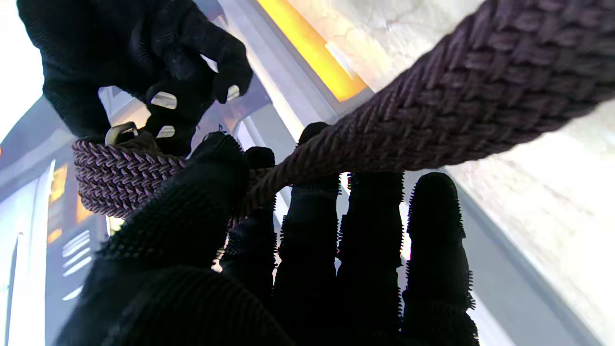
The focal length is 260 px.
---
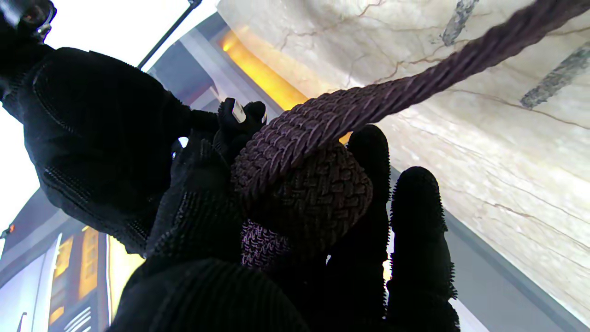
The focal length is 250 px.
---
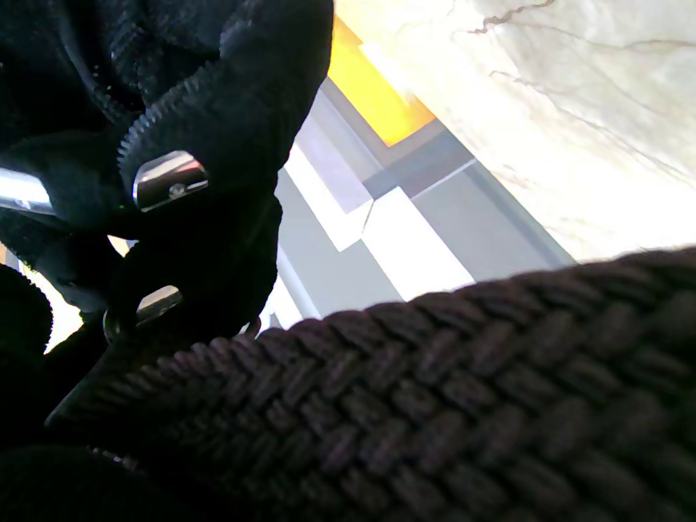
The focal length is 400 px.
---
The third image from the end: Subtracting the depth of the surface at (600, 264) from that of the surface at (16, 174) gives 59.3 centimetres.
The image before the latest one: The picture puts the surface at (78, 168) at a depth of 11.8 centimetres.
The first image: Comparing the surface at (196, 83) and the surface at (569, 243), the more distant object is the surface at (569, 243).
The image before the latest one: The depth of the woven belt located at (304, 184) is 8.8 centimetres.
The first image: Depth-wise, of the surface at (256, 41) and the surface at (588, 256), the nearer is the surface at (588, 256).
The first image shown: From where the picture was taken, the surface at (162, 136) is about 16.4 centimetres away.
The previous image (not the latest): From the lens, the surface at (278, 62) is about 58.7 centimetres away.
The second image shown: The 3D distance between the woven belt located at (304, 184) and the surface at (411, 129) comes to 24.0 centimetres.
